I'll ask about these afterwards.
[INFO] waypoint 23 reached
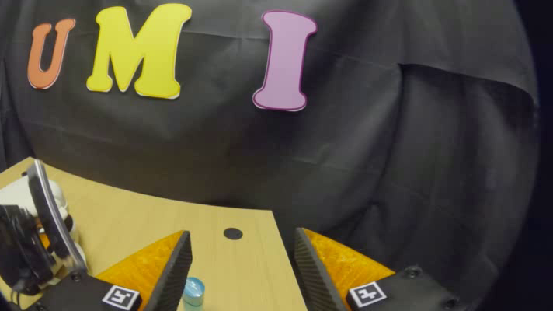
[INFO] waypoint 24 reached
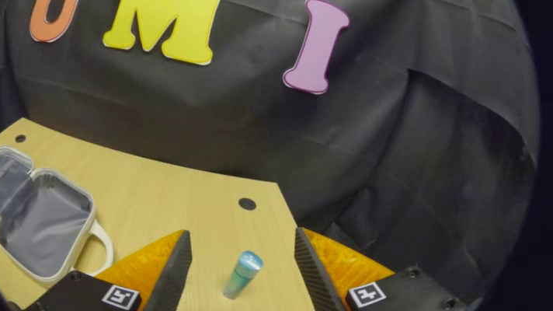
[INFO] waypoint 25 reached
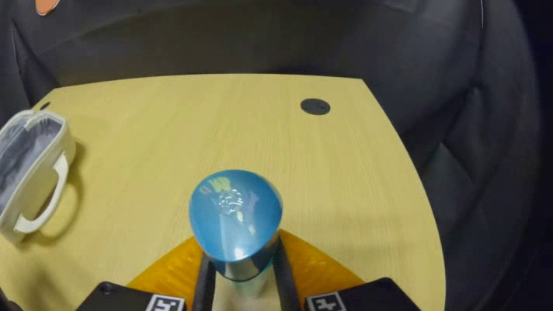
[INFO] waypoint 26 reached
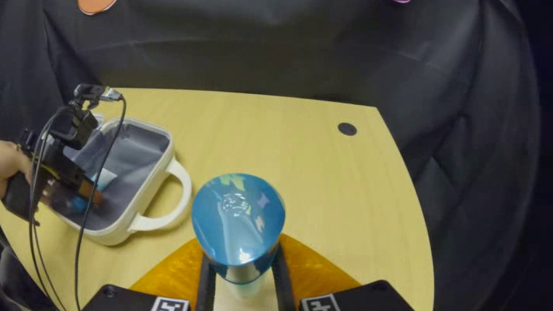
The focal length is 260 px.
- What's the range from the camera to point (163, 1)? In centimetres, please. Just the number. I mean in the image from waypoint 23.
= 56.4
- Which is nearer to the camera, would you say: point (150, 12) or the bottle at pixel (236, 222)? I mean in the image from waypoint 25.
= bottle at pixel (236, 222)
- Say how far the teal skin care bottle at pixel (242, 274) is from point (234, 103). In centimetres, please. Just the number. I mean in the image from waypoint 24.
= 51.8
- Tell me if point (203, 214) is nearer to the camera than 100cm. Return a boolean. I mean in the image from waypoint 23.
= true
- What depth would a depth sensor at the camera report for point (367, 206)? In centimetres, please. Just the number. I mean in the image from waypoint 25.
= 30.2
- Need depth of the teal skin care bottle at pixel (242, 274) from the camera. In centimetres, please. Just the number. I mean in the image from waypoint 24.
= 34.6
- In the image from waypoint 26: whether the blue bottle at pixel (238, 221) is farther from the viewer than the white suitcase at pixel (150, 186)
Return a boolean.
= false
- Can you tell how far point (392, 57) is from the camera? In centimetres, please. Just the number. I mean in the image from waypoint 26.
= 64.7
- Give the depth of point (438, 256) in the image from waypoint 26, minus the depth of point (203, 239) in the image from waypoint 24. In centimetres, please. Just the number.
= 27.0
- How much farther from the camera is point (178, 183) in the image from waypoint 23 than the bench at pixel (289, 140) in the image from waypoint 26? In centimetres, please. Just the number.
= 15.8
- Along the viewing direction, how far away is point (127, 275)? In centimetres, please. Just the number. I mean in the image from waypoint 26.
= 31.7
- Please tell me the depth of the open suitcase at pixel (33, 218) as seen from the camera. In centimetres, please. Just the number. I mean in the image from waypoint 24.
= 31.8
